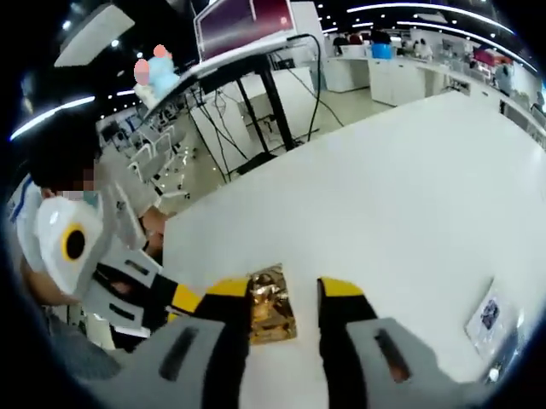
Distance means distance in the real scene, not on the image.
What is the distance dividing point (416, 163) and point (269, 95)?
0.467 metres

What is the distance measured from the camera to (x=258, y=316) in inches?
4.33

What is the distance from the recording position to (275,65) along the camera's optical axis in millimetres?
3517

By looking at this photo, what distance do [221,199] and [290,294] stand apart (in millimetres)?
166

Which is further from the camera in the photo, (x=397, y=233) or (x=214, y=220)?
(x=214, y=220)

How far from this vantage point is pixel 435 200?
14.4 centimetres

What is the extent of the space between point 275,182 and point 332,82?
3.648 m

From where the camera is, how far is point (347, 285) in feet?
0.313

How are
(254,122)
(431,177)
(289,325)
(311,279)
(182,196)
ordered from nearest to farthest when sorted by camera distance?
1. (289,325)
2. (311,279)
3. (431,177)
4. (254,122)
5. (182,196)

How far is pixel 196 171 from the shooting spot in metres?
2.126

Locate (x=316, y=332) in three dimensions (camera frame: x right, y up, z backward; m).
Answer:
(0.025, -0.097, -0.103)

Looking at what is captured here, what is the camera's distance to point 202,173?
203.5 centimetres

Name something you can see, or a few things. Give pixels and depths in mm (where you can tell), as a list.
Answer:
- black monitor stand (279, 112): 535 mm
- gold packet (271, 317): 108 mm
- table (384, 170): 197 mm
- small flat sachet (488, 313)

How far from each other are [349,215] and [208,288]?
159 mm

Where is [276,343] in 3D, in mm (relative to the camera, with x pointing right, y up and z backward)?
(-4, -109, -103)

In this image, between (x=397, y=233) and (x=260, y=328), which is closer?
(x=260, y=328)

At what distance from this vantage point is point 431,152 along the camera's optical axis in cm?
19.4

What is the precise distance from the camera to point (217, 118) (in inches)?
54.67
